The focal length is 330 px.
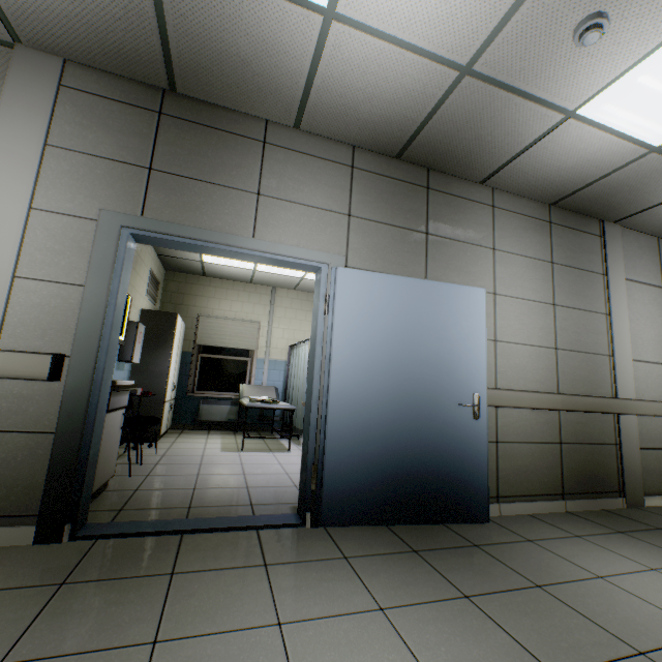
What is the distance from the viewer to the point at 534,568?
2.11m

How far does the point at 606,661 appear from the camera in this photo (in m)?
1.38

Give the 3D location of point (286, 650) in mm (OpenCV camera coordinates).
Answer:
(-180, 1279, 1327)

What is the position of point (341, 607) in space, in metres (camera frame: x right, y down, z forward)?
(0.05, 1.34, 1.61)

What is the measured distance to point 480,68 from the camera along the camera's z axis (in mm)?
2295

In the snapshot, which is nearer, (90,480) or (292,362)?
(90,480)

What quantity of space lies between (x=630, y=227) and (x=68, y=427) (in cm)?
614

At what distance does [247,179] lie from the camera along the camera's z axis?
2.76 m

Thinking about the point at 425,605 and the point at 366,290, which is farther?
the point at 366,290

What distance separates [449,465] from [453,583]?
0.97 meters

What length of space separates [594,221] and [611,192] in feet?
1.89

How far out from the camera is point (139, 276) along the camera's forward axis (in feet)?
17.2

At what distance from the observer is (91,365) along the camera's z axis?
2209 millimetres

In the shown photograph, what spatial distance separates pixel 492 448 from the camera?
3.13m

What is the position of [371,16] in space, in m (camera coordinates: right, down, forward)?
(0.25, -1.92, 2.02)

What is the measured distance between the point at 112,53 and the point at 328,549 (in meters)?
3.76

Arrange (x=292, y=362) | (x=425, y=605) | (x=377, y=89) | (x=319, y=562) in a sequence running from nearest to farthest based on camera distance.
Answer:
(x=425, y=605) < (x=319, y=562) < (x=377, y=89) < (x=292, y=362)

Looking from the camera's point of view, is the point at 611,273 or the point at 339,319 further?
the point at 611,273

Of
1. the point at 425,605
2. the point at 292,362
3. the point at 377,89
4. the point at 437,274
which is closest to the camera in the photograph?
the point at 425,605

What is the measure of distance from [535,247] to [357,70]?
2628mm

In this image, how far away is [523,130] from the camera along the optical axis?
2799 millimetres

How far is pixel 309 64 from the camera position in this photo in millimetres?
2348

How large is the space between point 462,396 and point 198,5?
10.9 feet
